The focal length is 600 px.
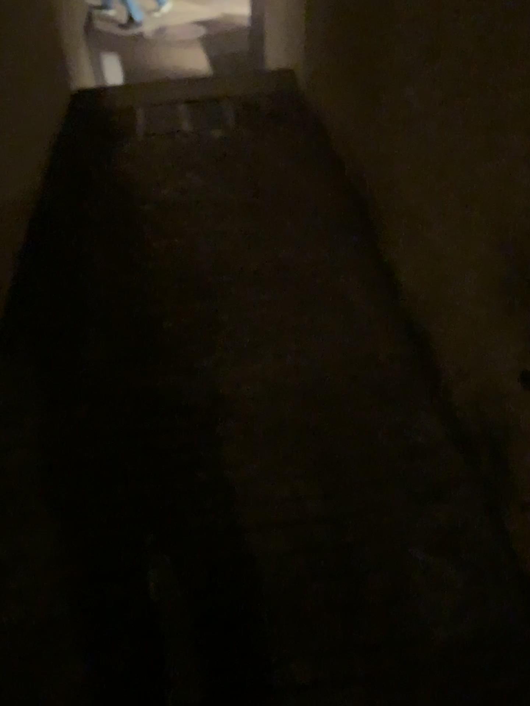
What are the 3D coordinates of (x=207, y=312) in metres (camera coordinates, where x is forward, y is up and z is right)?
(1.95, 0.11, -0.19)

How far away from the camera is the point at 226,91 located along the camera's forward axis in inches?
133

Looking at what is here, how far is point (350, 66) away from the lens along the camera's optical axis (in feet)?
7.02

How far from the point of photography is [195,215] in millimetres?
2389

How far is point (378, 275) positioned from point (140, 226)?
951 millimetres

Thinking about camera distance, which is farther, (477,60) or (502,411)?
(502,411)

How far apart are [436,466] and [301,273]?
2.89 feet

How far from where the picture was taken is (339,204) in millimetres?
2402

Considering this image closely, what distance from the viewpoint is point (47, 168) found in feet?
8.84

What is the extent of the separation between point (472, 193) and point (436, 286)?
0.33m

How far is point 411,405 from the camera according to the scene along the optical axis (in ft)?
5.33

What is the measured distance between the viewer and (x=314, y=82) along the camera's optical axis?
2785 mm

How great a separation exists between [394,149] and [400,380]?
0.69m

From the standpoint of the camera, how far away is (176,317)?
6.36ft

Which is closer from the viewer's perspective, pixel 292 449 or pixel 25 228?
pixel 292 449

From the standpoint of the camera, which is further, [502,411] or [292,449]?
[292,449]

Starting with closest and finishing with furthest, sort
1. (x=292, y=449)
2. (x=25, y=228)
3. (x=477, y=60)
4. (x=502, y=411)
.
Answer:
(x=477, y=60)
(x=502, y=411)
(x=292, y=449)
(x=25, y=228)

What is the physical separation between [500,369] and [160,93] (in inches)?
111

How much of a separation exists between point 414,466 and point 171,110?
2.50 meters

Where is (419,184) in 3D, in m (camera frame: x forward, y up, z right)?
(1.60, 0.43, 0.42)

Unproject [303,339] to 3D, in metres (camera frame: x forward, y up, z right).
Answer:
(1.84, 0.02, 0.12)

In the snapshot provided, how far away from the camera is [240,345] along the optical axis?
6.02 feet

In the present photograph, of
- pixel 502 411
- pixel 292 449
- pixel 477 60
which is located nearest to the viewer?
pixel 477 60
